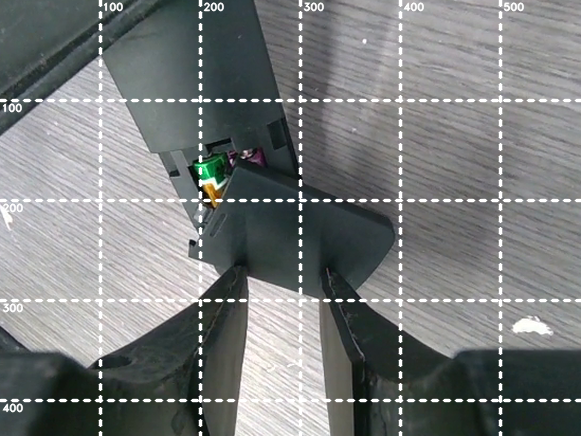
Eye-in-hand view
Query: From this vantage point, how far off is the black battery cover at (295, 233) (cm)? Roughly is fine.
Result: 14 centimetres.
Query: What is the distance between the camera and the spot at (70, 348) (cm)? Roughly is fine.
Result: 28 centimetres.
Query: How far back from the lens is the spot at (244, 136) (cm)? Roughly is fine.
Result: 13 centimetres.
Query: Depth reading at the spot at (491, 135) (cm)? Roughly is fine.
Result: 12 centimetres.
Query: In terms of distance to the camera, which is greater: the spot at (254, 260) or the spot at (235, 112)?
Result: The spot at (254, 260).
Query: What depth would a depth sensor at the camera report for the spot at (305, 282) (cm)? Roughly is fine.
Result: 15 centimetres.
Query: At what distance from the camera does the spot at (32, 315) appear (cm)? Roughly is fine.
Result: 29 centimetres.
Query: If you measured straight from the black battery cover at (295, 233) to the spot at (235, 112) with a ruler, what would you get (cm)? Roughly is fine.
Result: 4 centimetres.
